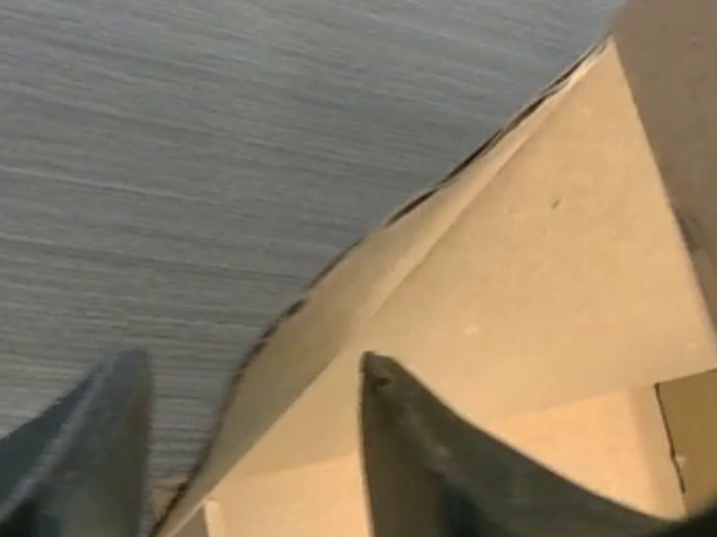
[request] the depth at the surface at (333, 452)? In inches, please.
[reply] 12.5
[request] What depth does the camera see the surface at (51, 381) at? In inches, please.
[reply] 10.8
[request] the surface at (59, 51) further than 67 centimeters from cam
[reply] no
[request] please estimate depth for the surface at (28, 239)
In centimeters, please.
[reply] 27.7
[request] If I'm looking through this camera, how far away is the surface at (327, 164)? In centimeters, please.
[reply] 34.6
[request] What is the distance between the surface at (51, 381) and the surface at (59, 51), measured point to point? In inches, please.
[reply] 4.8
